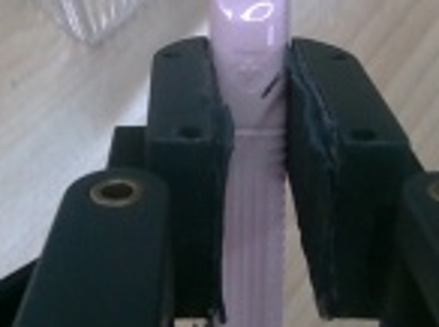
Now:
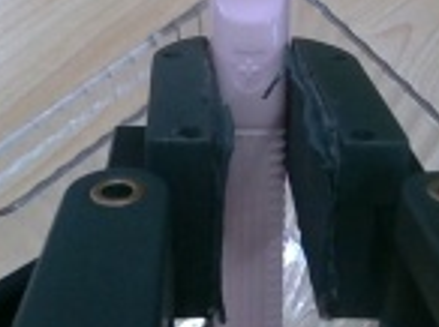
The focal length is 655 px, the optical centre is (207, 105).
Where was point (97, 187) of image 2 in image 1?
on the gripper
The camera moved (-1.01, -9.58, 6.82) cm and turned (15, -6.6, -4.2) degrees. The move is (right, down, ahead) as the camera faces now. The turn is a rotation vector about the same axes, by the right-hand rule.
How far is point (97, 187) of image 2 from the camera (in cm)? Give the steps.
Match in image 1: it moves with the camera, so can't triangulate
Depth by eye ≈ 7.8 cm
